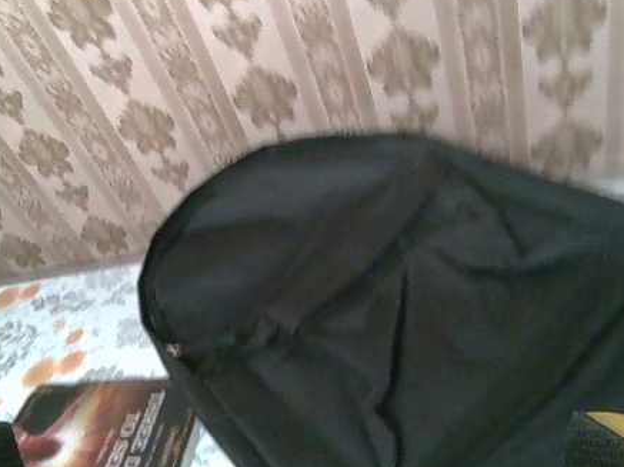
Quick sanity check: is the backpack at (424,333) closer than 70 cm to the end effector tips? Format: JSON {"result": true}
